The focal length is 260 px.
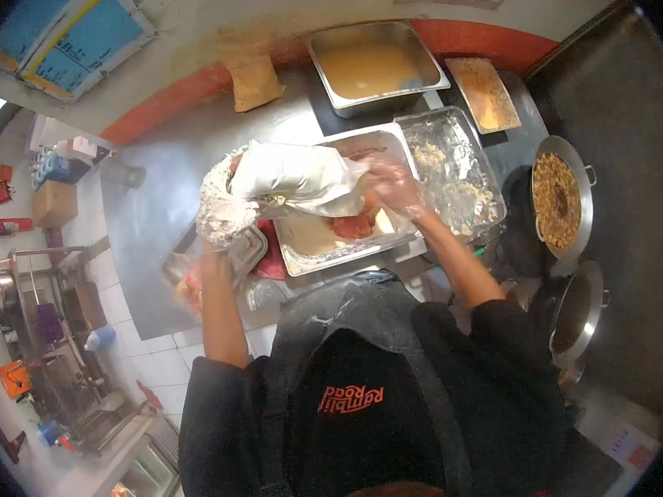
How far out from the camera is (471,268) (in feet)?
1.206

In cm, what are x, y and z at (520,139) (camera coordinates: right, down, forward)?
(90.4, -51.1, 88.5)

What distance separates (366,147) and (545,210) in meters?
0.729

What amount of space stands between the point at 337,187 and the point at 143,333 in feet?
2.539

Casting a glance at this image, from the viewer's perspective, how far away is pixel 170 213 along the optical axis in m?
0.648

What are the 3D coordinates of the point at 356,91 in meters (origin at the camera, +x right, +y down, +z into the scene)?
(0.071, -0.438, 0.616)

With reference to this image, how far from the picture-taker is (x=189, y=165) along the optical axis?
0.654 metres

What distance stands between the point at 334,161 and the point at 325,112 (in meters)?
0.371

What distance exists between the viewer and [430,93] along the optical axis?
2.106 feet

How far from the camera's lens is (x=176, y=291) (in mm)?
601

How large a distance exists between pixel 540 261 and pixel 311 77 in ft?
3.894

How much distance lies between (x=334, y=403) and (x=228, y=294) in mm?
241

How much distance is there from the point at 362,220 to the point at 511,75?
1.149 meters

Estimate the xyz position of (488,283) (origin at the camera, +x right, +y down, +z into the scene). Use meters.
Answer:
(0.264, 0.059, 0.370)

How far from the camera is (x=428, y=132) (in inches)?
25.98

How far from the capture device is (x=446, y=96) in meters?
0.784

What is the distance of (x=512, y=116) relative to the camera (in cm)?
76.1

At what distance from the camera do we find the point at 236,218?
32.0 cm
